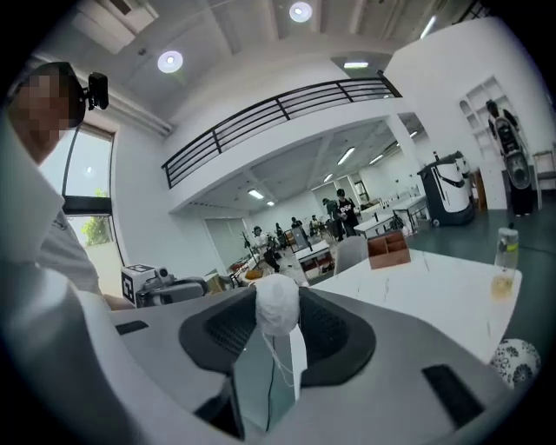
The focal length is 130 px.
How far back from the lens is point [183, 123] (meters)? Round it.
2.5
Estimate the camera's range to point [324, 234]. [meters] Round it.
5.6
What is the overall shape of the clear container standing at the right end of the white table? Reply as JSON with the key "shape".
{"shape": "cylindrical"}
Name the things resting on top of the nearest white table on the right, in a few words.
A brown open box and a clear container
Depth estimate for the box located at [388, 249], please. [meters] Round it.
0.5
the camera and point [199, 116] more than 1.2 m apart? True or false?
true
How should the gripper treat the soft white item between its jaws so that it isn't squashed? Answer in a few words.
Hold it with a light grip
